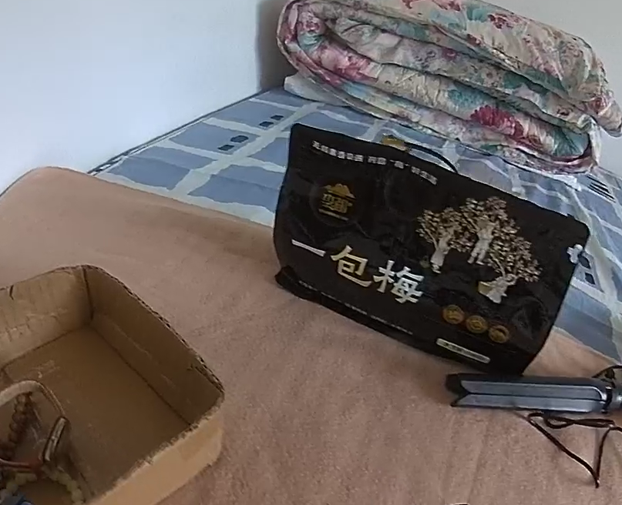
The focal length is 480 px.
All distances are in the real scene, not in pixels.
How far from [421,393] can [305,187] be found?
0.602 ft

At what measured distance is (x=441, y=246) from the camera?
0.351m

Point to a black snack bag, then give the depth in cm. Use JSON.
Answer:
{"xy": [429, 268], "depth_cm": 35.9}

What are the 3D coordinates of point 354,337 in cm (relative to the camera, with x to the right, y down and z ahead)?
(3.6, 7.0, 39.0)

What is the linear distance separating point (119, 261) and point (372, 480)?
0.299m

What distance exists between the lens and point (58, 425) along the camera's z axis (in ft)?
0.746

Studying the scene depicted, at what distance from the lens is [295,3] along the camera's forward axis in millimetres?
909

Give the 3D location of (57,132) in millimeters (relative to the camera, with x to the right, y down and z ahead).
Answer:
(-320, -175, 549)

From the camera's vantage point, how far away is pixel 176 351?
27.0 cm

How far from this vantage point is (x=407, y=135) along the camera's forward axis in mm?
942

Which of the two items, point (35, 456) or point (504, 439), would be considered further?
point (504, 439)

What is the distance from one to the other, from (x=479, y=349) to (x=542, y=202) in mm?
562

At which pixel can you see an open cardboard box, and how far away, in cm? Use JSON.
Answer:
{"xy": [183, 437], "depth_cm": 21.1}

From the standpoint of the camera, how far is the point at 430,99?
951 millimetres

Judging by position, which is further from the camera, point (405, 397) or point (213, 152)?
point (213, 152)

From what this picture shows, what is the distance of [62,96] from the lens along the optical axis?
538 millimetres

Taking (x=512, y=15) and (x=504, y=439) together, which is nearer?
(x=504, y=439)

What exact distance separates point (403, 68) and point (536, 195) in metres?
0.370

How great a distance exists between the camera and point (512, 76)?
0.873 m
